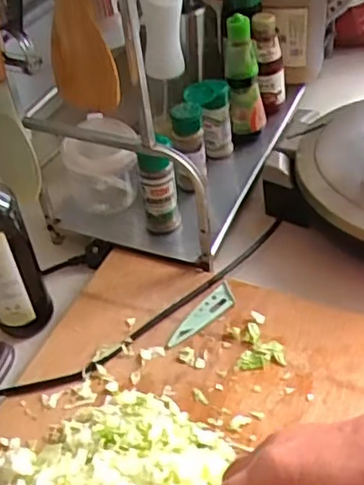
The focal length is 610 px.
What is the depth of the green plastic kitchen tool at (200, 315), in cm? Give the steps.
Edges: (166, 346), (231, 291)
True span parallel to the image plane ≈ 8.8 cm
Span in the image = √((231 - 166)² + (346 - 291)²) = 85 px
Depth = focal length × true span / span in the image = 610 × 8.8 / 85 = 63.2 cm
